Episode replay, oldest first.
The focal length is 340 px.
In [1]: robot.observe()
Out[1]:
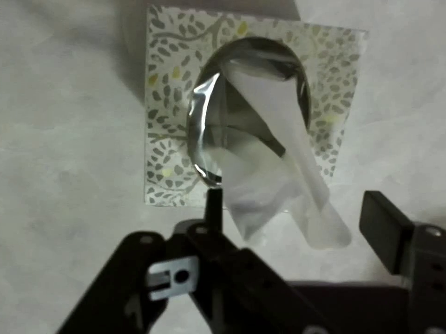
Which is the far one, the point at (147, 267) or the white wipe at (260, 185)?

The white wipe at (260, 185)

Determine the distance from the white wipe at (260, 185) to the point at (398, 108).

23.3 centimeters

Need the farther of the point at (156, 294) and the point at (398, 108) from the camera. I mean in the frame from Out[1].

The point at (398, 108)

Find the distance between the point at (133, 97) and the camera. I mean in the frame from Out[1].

31.2 centimeters

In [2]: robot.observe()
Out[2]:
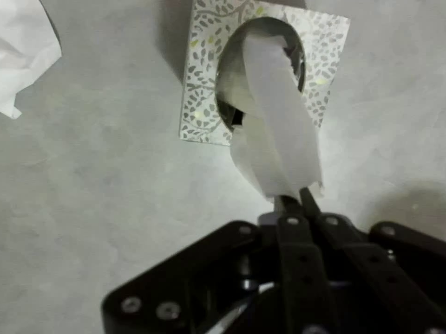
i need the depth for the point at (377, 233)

11.9 centimeters

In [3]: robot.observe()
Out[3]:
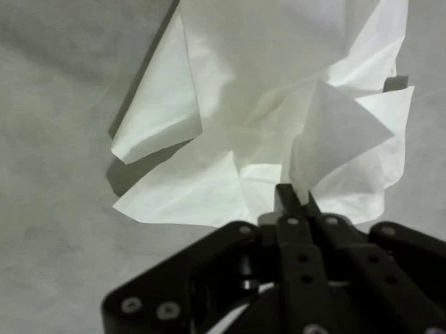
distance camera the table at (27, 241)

32.8 centimeters

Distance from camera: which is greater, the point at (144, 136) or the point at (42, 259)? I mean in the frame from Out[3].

The point at (42, 259)

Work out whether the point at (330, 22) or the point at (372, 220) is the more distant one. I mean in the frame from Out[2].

The point at (372, 220)

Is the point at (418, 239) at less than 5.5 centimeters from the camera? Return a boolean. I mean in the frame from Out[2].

False

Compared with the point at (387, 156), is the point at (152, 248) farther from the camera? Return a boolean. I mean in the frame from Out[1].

False

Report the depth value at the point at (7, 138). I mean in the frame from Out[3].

27.5 centimeters

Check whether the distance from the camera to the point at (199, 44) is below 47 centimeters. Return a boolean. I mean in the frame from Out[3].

True

